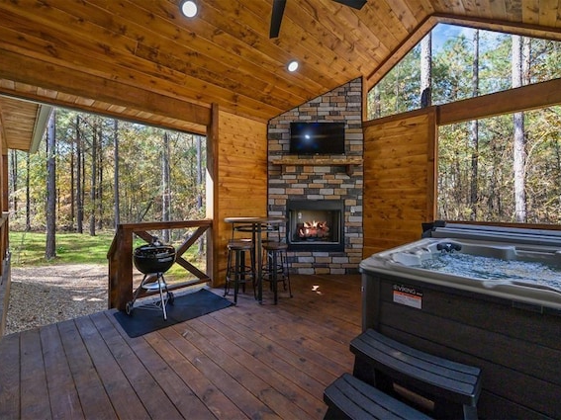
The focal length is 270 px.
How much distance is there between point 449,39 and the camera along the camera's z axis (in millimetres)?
6946

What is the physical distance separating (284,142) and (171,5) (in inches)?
95.9

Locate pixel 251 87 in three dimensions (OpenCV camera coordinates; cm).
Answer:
(-40, -166, 361)

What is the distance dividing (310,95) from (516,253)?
3.33m

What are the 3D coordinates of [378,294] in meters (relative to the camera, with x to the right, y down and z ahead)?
(0.55, 0.48, 1.53)

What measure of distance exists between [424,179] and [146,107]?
381 cm

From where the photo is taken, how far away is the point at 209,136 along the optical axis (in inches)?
148

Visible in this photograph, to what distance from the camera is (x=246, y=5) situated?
8.49ft

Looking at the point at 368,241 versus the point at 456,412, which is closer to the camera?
the point at 456,412

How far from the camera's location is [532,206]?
5.95 meters

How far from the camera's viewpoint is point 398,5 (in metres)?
3.39

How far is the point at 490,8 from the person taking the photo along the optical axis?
322 cm

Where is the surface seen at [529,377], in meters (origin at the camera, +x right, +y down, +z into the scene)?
(0.98, 0.66, 1.09)

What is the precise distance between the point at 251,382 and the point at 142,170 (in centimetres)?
1044

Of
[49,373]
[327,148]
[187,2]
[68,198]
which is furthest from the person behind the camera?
[68,198]

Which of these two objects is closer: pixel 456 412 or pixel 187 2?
pixel 456 412

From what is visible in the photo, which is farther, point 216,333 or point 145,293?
point 145,293

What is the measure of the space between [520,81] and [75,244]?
13.8m

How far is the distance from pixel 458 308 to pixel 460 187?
6.50 m

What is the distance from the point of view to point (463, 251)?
244cm

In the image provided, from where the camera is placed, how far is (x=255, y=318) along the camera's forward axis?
2.74 m

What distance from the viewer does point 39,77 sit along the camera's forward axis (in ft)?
7.77

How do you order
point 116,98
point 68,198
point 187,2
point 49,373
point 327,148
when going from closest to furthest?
point 49,373
point 187,2
point 116,98
point 327,148
point 68,198
